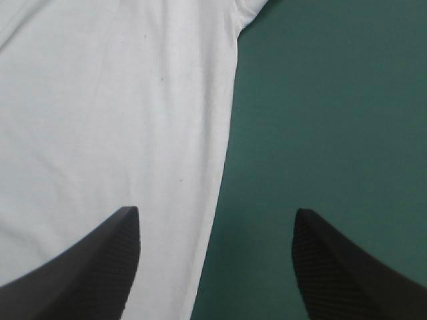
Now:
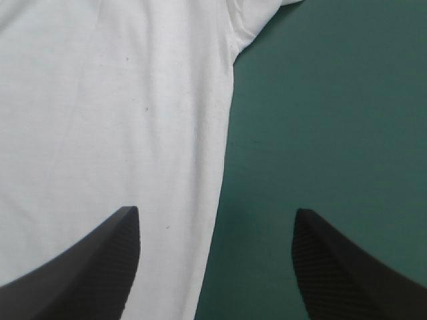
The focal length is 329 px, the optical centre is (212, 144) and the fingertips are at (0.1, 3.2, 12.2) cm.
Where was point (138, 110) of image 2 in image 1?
[155, 81]
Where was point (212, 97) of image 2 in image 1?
[219, 66]
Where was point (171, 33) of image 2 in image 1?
[183, 13]
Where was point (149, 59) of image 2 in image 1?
[164, 35]
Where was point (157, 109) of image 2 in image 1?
[171, 79]
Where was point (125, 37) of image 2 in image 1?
[143, 17]
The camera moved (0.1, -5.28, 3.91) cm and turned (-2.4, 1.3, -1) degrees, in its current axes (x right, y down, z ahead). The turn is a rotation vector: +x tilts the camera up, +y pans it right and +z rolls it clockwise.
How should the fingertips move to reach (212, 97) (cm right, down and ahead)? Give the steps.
Match in image 1: (219, 66)
Lens distortion: small
Without the rotation = (219, 66) rotated by (2.4, -1.3, 1) degrees = (213, 51)
Disparity in y = 51 − 97 = -46 px
Pixels from centre = 51 − 144 = -93 px
Depth = (focal length × move down − pixels from centre × move ahead) / disparity = (329 × (-5.28) − (-93) × 3.91) / (-46) = (-1737.12 − (-363.63)) / (-46) = -1373.49 / (-46) = 29.9 cm
Right of the camera = (x − centre x) × depth / focal length = (212 − 212) × 29.9 / 329 = 0.0 cm
Down from the camera = (y − centre y) × depth / focal length = (97 − 144) × 29.9 / 329 = -4.3 cm
Offset = (right, down, depth) − fingertips = (0.0, -4.3, 29.9) − (0.1, 3.2, 12.2) = (-0.1, -7.5, 17.7) cm
Is that point where the fingertips would close? no
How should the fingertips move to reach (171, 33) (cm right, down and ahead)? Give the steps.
Match in image 1: (183, 13)
Lens distortion: small
Without the rotation = (183, 13) rotated by (2.4, -1.3, 1) degrees = (177, -4)
Disparity in y = -4 − 33 = -37 px
Pixels from centre = -4 − 144 = -148 px
Depth = (focal length × move down − pixels from centre × move ahead) / disparity = (329 × (-5.28) − (-148) × 3.91) / (-37) = (-1737.12 − (-578.68)) / (-37) = -1158.44 / (-37) = 31.3 cm
Right of the camera = (x − centre x) × depth / focal length = (171 − 212) × 31.3 / 329 = -3.9 cm
Down from the camera = (y − centre y) × depth / focal length = (33 − 144) × 31.3 / 329 = -10.6 cm
Offset = (right, down, depth) − fingertips = (-3.9, -10.6, 31.3) − (0.1, 3.2, 12.2) = (-4.0, -13.8, 19.1) cm
Is that point where the fingertips would close? no
